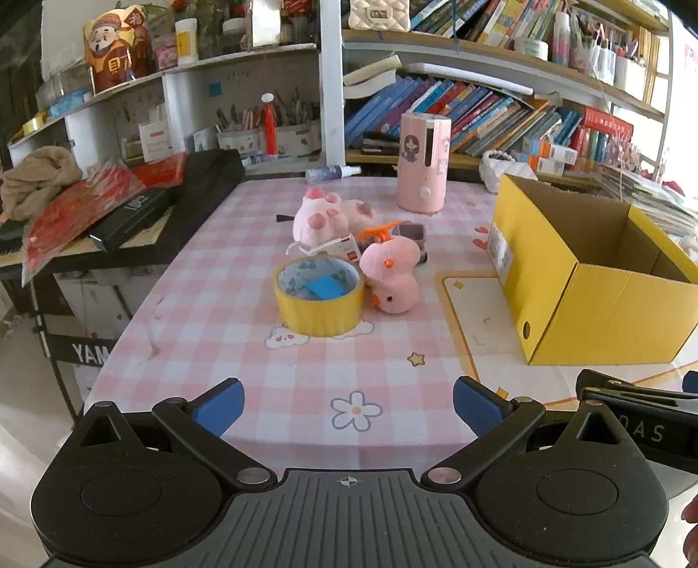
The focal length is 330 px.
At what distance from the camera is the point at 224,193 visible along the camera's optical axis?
24.10 inches

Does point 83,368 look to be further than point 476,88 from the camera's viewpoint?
Yes

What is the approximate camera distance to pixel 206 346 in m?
0.307

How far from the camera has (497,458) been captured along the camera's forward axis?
0.065 metres

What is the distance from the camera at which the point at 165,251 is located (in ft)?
1.535

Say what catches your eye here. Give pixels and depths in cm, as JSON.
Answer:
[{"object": "pink plush toy", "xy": [390, 275], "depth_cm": 31.4}, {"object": "yellow tape roll", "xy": [320, 310], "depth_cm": 30.1}, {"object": "yellow box", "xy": [606, 315], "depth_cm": 22.9}]

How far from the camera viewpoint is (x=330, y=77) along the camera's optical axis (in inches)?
21.71

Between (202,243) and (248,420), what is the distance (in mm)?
334

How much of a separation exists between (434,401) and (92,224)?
0.678 metres

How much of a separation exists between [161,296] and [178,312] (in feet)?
0.169

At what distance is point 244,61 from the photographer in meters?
0.746

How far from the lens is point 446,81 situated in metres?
0.618

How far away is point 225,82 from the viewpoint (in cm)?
78.5

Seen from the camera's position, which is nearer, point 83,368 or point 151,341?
point 151,341

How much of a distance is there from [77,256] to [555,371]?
0.771 meters

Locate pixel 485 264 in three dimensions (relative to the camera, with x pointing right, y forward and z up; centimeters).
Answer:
(18.4, 41.8, 5.0)

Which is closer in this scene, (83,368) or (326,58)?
(326,58)

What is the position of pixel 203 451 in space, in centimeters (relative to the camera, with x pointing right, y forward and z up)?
(-3.5, 6.6, -3.5)
